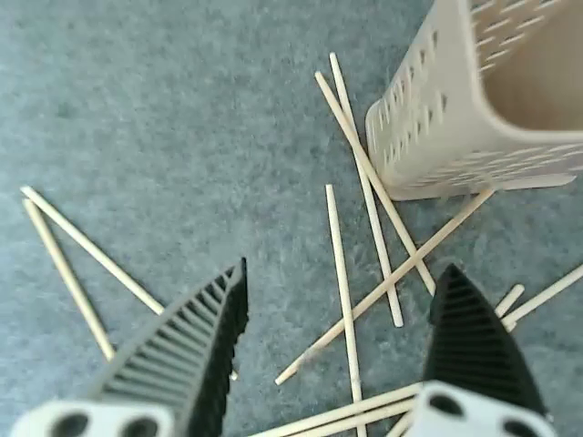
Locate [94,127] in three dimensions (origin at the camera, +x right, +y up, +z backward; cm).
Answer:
(-11.8, 5.5, -26.0)

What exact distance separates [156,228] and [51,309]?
8.3 centimetres

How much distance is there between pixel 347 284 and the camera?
25.0cm

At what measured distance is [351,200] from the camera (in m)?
0.248

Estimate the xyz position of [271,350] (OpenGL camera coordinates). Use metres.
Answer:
(-0.007, -0.081, -0.253)

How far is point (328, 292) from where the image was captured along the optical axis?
25.0 cm

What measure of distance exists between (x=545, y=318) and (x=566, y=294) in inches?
0.75

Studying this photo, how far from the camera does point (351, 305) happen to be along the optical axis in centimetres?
25.1

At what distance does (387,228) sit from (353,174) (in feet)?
0.126

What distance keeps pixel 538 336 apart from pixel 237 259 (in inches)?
7.42

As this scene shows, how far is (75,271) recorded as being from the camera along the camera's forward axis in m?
0.256

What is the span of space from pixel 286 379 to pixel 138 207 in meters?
0.138

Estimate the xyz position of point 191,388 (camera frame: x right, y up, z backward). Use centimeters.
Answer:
(-1.8, -3.4, -8.2)

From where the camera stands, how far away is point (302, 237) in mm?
249

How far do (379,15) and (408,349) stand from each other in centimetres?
20.2

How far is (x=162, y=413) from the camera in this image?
75 mm

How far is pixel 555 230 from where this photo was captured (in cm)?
24.7

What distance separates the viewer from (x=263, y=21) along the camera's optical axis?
0.251 metres
